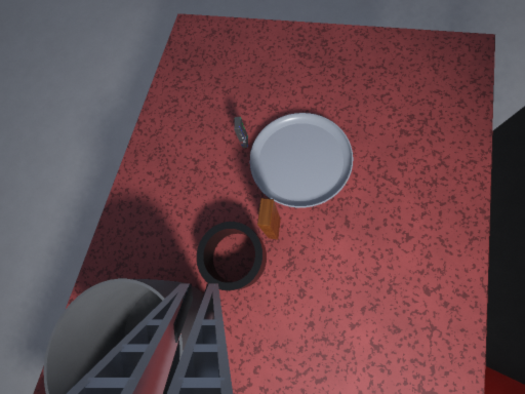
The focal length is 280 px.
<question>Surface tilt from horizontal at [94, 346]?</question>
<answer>88°.</answer>
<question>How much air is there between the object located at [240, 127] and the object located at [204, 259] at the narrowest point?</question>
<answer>14.2cm.</answer>
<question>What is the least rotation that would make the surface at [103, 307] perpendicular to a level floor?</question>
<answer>2°.</answer>
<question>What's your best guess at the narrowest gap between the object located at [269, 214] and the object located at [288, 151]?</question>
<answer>2.0cm.</answer>
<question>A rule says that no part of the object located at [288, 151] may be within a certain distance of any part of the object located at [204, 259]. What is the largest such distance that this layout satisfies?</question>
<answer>5.8cm.</answer>
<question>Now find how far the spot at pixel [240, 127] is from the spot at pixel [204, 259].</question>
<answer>20.6cm.</answer>
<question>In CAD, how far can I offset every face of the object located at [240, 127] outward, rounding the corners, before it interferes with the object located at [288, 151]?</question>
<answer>1.2cm.</answer>
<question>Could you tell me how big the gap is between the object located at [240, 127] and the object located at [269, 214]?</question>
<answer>13.4cm.</answer>
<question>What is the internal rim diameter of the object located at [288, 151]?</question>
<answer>16.4cm.</answer>
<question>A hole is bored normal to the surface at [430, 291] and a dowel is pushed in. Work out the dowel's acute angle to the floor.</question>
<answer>90°.</answer>
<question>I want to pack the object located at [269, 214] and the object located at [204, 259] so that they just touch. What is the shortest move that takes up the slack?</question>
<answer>1.1cm.</answer>
